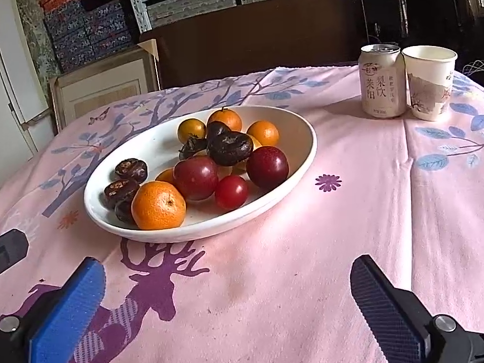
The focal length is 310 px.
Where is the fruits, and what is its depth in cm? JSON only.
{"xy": [206, 167], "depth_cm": 26.2}
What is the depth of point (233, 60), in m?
1.190
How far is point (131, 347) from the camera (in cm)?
18.3
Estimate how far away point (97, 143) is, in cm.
53.8
